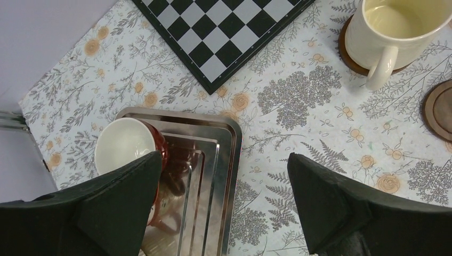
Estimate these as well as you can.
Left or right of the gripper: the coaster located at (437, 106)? Right
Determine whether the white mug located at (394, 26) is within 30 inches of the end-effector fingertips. Yes
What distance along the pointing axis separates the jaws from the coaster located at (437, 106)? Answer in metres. 0.141 metres
